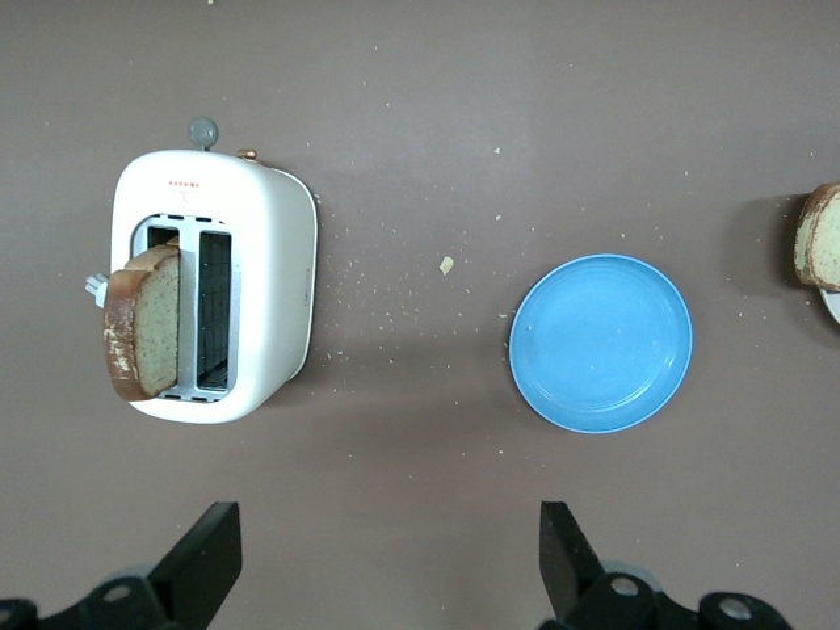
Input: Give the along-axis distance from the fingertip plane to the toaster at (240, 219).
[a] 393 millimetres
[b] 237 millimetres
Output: b
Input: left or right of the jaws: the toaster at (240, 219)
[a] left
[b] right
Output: a
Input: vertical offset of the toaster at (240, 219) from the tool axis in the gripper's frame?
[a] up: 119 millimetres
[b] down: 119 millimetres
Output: a
